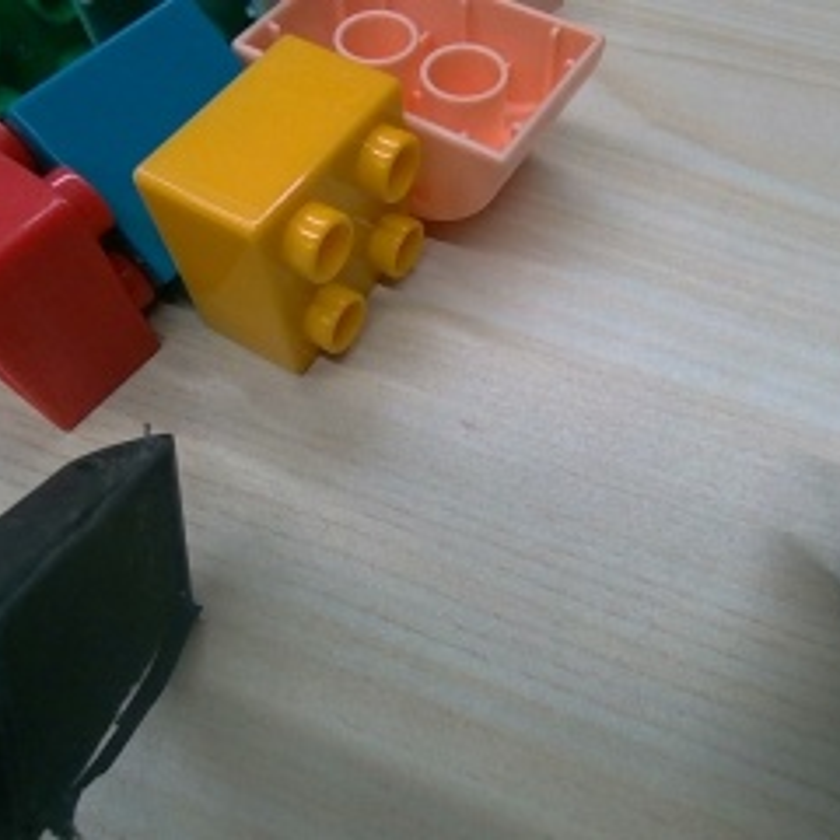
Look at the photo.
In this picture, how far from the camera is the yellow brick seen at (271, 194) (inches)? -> 3.5
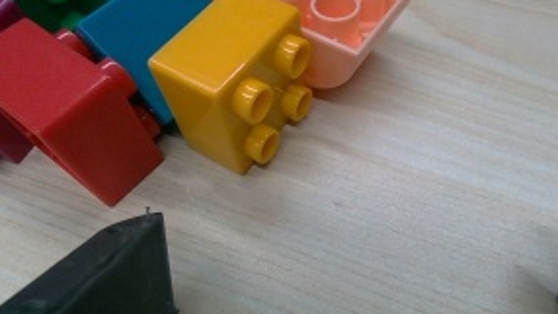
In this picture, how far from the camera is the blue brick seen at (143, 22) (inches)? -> 4.0
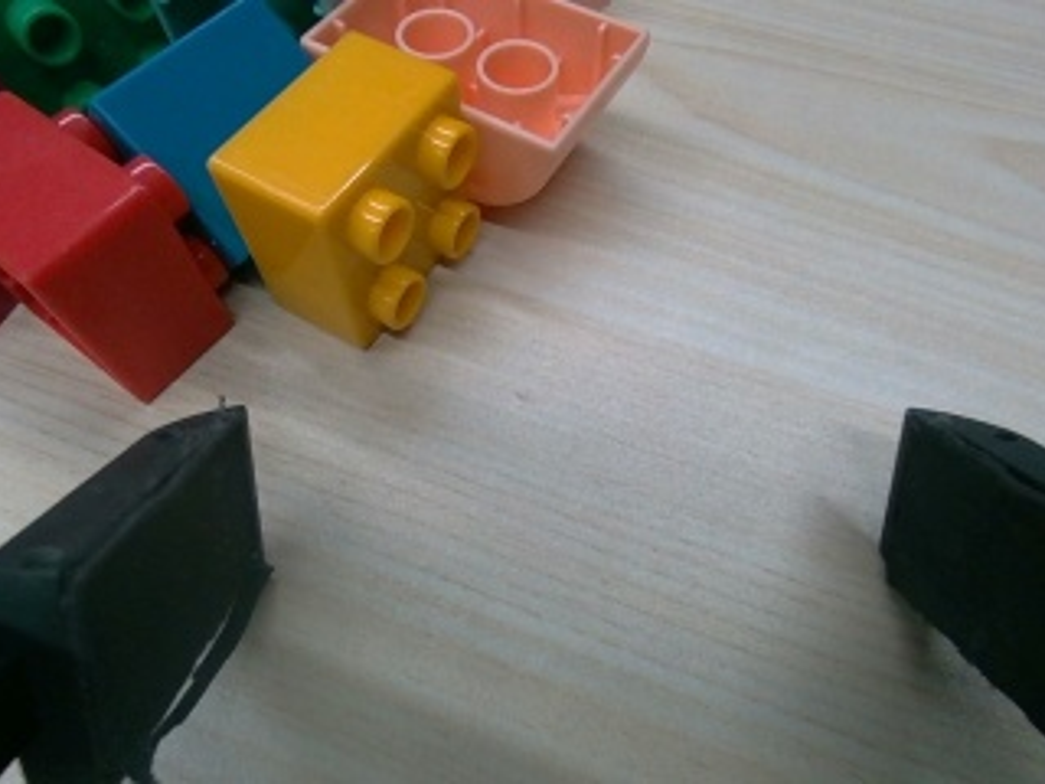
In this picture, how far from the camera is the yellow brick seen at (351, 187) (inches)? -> 3.5
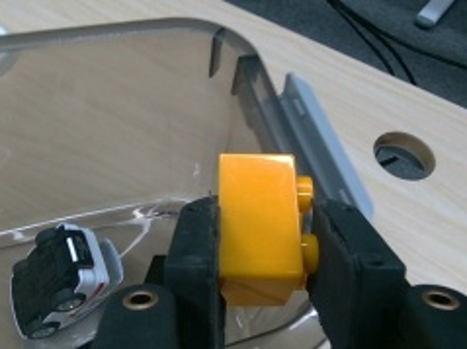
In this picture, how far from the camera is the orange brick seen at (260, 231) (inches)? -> 3.9
